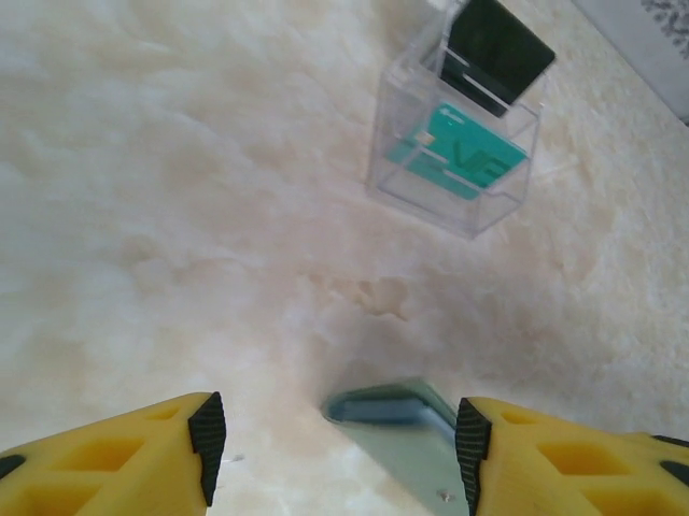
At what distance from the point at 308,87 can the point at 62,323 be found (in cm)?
18.9

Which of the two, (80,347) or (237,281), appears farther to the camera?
(237,281)

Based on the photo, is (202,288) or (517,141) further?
(517,141)

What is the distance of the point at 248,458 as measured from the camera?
210 millimetres

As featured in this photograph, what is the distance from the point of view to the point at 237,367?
21.4cm

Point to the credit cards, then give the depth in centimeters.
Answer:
(463, 149), 28.2 centimeters

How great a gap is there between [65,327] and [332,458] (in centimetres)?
15.0

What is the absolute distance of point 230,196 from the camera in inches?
8.90

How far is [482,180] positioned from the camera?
0.309 metres

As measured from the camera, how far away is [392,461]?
9.54 inches

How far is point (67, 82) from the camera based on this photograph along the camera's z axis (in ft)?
0.623

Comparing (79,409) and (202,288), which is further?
(202,288)

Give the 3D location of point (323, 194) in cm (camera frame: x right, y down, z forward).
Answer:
(-0.8, -4.1, 26.0)

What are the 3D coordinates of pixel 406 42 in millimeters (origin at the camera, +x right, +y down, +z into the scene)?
(53, -169, 323)

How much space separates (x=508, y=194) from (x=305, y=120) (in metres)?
0.200

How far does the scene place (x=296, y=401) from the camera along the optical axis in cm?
22.9

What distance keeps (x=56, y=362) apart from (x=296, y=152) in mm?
162

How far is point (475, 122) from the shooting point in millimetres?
264
